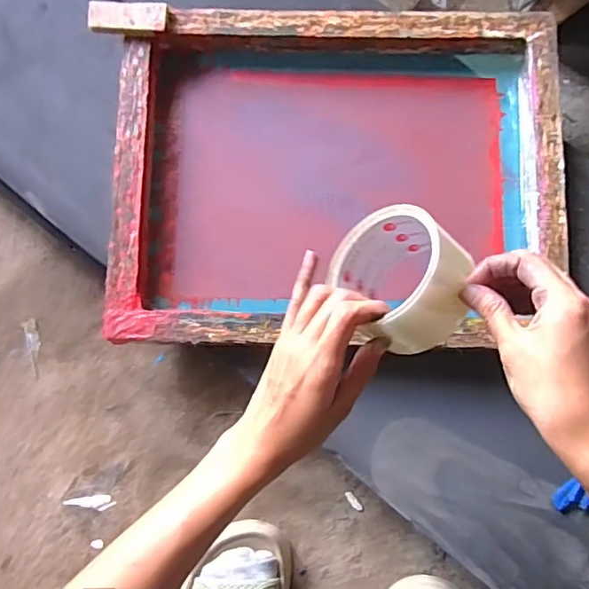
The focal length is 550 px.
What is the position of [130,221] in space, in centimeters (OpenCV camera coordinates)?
(-16.4, -7.3, 57.1)

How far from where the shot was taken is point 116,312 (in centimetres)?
55.1

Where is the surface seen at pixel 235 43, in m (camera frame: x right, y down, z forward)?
(-0.062, -0.268, 0.610)

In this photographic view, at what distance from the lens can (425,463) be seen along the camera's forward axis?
51.9cm

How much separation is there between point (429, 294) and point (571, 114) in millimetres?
439

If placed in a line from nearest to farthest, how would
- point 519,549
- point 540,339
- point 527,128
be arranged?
point 540,339 < point 519,549 < point 527,128

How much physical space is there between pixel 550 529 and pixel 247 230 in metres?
0.433

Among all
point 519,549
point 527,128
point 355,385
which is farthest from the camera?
point 527,128

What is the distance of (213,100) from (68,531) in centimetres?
48.5

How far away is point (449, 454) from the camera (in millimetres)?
520

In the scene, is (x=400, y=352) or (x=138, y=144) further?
(x=138, y=144)

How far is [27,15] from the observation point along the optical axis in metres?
0.670

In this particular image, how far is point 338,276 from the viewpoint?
380 millimetres

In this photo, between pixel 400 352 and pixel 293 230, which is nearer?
pixel 400 352

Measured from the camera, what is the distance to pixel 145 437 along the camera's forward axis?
0.598 meters

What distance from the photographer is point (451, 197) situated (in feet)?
1.892

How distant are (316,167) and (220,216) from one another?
0.115 m

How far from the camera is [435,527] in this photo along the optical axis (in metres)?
0.505

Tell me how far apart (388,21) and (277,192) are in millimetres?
214

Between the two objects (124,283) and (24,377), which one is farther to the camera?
(24,377)

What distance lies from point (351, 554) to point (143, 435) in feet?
0.847

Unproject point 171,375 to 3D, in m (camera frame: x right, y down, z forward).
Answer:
(-0.135, 0.090, 0.610)

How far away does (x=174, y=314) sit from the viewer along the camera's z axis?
55.0 cm
